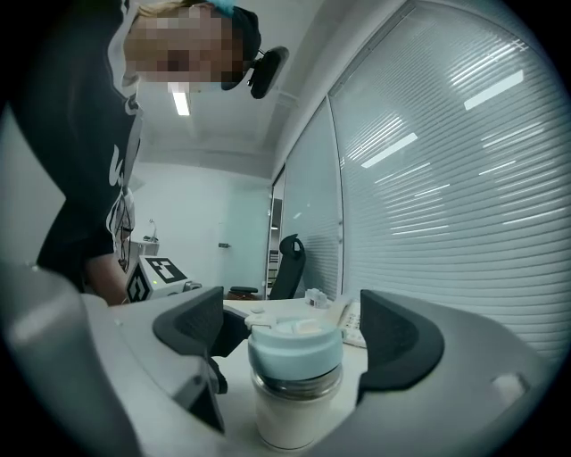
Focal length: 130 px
relative depth the surface at (214,165) wrt the surface at (302,295): 1.476 m
the surface at (209,150) depth from viewpoint: 2.508 m
measured depth of the surface at (319,113): 1.036 m
